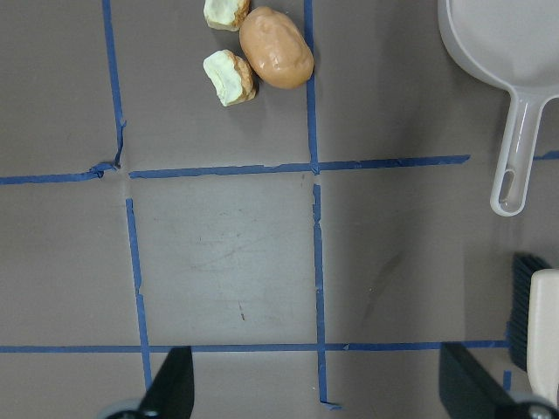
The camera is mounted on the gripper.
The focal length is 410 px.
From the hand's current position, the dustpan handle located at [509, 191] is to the right.
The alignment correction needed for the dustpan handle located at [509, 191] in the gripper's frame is 22 centimeters right and 5 centimeters up.
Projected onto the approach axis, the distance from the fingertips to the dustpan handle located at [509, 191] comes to 26 centimeters.
